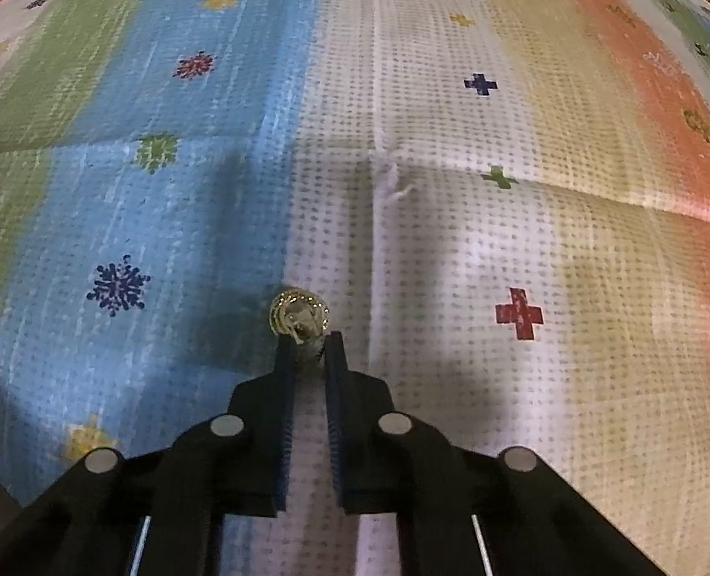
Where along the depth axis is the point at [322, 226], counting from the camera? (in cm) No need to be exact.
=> 14 centimeters
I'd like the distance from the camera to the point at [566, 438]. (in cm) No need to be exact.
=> 12 centimeters
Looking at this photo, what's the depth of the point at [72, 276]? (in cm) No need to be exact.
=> 12 centimeters
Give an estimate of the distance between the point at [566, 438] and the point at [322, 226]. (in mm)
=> 116 millimeters
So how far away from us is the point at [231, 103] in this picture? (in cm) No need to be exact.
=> 16 centimeters
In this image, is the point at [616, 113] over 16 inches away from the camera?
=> No
